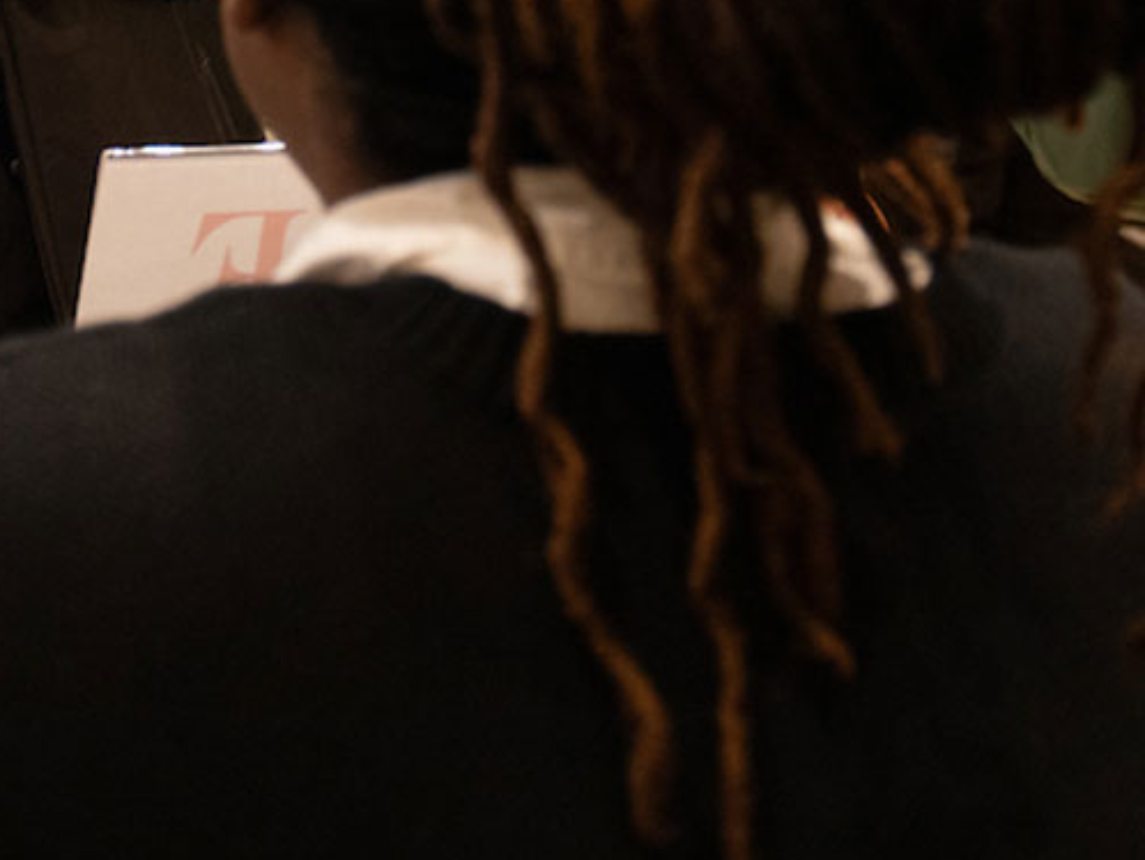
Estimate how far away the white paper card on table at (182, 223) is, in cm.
250.5
